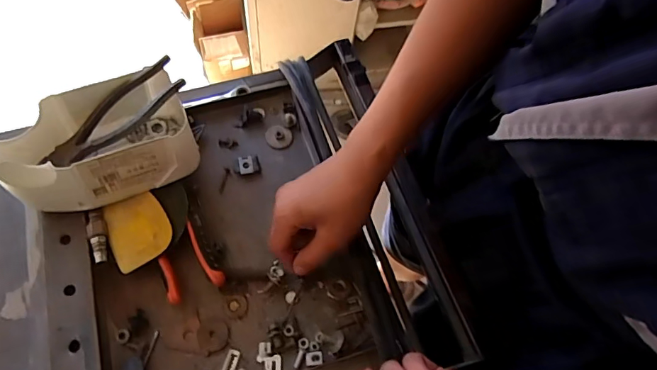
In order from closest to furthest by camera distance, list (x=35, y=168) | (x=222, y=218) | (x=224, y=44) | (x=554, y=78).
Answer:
(x=554, y=78) → (x=35, y=168) → (x=222, y=218) → (x=224, y=44)

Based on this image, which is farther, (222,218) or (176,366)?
(222,218)

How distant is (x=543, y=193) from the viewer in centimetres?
26.6

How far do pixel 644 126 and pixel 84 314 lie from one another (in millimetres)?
427

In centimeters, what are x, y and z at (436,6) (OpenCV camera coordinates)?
(8.1, -13.5, 34.9)

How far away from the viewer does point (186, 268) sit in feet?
1.483

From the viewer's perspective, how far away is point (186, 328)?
42.8 centimetres

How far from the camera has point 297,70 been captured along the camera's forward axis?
21.03 inches

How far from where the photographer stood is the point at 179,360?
1.366 feet

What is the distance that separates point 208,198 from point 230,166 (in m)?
0.044

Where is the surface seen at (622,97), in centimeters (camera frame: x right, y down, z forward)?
(12.2, -3.7, 20.4)

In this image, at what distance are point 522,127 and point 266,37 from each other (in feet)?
3.934

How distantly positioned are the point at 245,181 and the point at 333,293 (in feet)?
0.500

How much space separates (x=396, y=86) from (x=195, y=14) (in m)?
1.319

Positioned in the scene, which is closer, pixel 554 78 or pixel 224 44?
pixel 554 78

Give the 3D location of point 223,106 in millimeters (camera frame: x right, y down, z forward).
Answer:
(-126, -93, 530)

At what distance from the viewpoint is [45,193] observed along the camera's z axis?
0.384 meters

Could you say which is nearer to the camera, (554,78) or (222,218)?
(554,78)

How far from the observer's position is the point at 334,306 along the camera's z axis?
0.453 meters

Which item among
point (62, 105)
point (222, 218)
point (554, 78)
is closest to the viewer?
point (554, 78)

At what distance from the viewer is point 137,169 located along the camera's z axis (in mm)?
411

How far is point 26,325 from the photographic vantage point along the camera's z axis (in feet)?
1.364

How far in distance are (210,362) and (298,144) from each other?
24.5 cm
